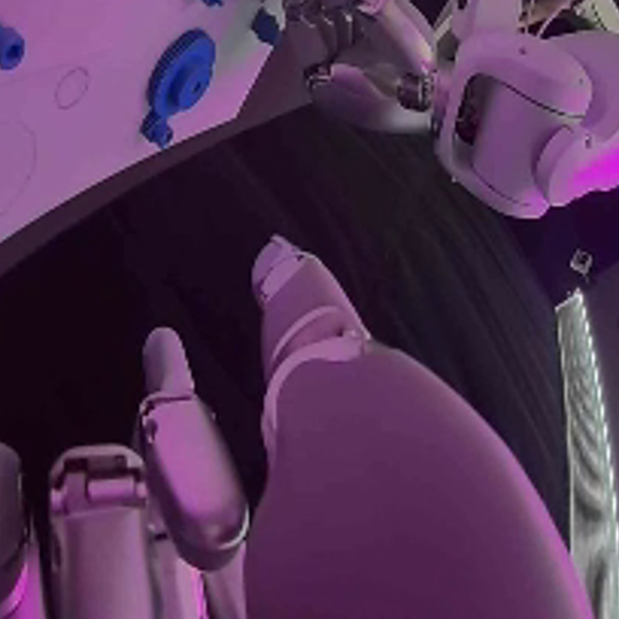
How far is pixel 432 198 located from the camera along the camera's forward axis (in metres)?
1.828

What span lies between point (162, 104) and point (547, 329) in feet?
8.812

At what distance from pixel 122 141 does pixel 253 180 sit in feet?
2.155

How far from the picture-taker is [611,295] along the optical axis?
7.713ft

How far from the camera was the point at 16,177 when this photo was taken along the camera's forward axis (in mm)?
208

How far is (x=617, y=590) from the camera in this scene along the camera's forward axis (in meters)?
1.067

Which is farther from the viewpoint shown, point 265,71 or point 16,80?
point 265,71

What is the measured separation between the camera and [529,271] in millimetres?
2694

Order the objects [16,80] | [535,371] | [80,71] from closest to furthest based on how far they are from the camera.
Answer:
[16,80] < [80,71] < [535,371]

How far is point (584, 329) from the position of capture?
2.350 metres

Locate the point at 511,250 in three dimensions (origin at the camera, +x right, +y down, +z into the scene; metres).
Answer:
(1.320, -0.350, 2.545)

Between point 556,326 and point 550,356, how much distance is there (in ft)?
1.922

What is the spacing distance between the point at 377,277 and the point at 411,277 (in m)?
0.203

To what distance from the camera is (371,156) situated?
155.0 centimetres

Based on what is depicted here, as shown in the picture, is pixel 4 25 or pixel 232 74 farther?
pixel 232 74

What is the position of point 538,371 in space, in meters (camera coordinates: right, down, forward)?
(1.163, 0.210, 1.893)

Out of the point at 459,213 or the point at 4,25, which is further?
the point at 459,213

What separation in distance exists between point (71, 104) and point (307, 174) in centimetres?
95.2

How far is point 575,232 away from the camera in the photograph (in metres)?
2.576

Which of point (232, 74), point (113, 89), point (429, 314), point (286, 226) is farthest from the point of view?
point (429, 314)

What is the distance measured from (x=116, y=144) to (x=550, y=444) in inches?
74.52

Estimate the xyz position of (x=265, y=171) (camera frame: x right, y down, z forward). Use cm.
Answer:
(-10.4, -27.2, 98.8)

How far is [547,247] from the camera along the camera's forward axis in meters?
2.649
